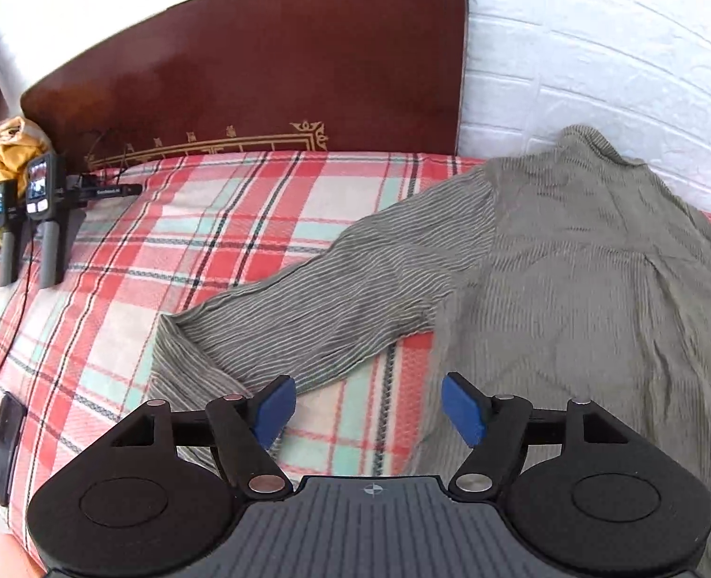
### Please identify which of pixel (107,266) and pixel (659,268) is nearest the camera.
Pixel (659,268), by the look of it.

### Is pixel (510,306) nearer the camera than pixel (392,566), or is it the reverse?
It looks like pixel (392,566) is nearer.

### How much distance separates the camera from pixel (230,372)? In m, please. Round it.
Pixel (230,372) sits about 0.26 meters away.

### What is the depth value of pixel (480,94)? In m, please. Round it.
It's about 0.36 meters away.

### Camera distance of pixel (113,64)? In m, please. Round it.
That's 0.34 meters.

